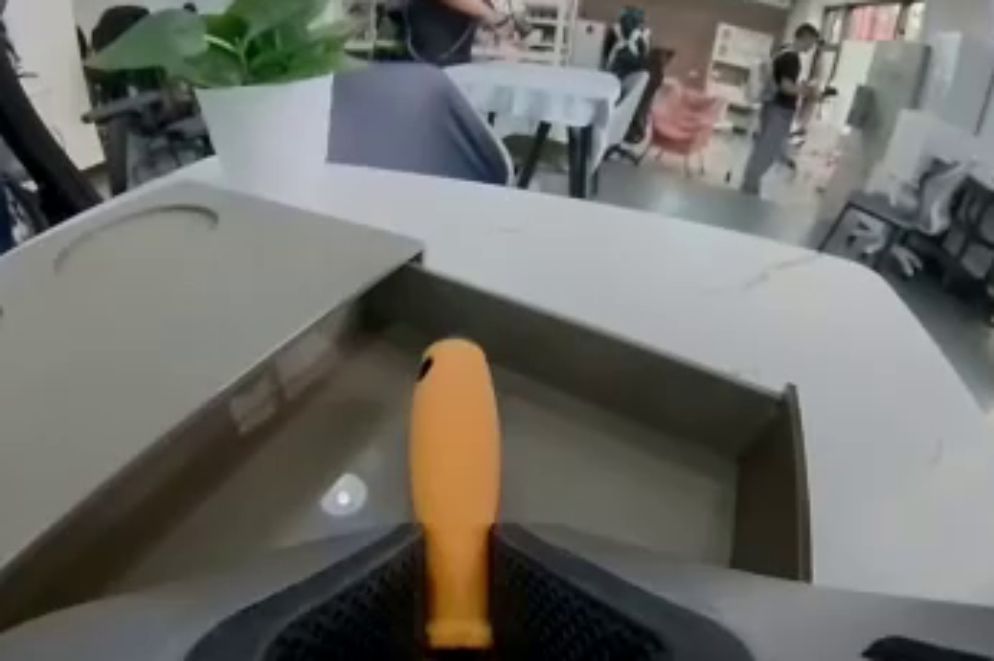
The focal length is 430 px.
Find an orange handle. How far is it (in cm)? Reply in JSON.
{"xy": [452, 406], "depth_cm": 10.7}
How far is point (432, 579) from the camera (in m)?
0.097
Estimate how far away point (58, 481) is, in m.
0.083
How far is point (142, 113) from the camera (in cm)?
224.8
